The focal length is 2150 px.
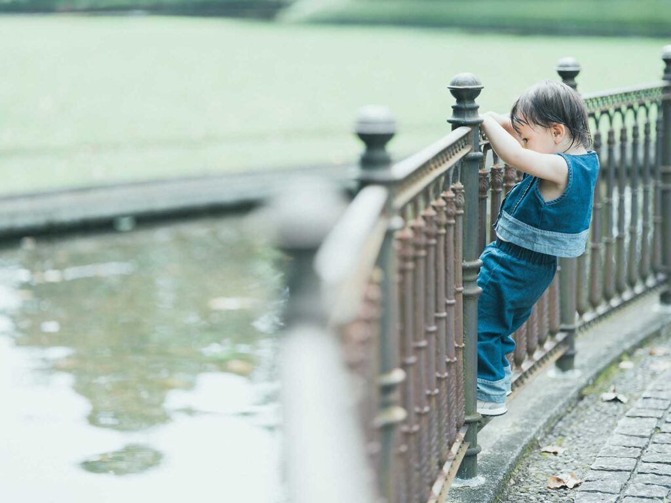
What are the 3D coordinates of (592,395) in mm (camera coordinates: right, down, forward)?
(1145, 645, 9586)

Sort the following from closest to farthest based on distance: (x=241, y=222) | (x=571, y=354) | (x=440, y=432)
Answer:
(x=440, y=432)
(x=571, y=354)
(x=241, y=222)

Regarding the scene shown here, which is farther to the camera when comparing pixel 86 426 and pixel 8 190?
pixel 8 190

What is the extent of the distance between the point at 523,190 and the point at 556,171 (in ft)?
1.06

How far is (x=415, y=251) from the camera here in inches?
201

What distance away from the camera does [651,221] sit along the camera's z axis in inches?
470

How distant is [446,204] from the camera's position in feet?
19.8

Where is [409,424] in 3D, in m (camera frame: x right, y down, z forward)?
(0.17, 0.40, 5.01)

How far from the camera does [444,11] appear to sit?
5134cm

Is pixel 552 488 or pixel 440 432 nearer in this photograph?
pixel 440 432

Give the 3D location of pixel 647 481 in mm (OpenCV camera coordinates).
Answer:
(1069, 786, 7348)

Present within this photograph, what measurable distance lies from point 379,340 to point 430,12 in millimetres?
48044

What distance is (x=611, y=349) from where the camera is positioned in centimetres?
1056

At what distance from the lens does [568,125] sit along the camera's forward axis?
6.99m

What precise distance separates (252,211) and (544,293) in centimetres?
1410

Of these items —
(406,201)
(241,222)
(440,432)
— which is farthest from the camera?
(241,222)

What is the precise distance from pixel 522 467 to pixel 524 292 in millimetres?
1089

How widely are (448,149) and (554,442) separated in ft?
9.11

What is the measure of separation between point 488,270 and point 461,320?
1.93 ft

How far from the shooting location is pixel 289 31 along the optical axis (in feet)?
169

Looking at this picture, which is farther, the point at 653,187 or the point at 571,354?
the point at 653,187

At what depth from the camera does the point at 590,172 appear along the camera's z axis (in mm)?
6945

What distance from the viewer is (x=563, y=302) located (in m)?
9.39
